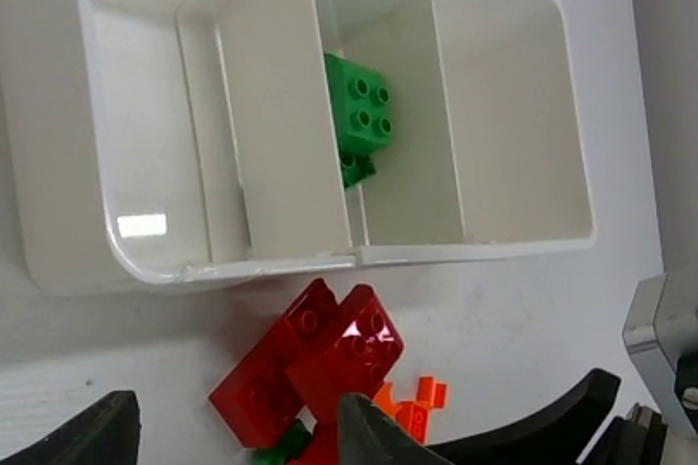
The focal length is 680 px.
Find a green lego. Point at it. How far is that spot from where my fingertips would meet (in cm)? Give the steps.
Where the fingertips would meet: at (246, 406), depth ≈ 14.9 cm
Green lego: at (360, 90), depth ≈ 33.3 cm
Forward = object depth - fingertip depth = 33.3 - 14.9 = 18.4 cm
Right of the fingertips ≈ 4.9 cm
Down from the fingertips ≈ -13.6 cm
Total distance = √(forward² + right² + down²) = √(18.4² + 4.9² + (-13.6)²) = 23.4 cm
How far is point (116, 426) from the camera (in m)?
0.128
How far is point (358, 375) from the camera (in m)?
0.289
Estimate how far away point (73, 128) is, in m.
0.192
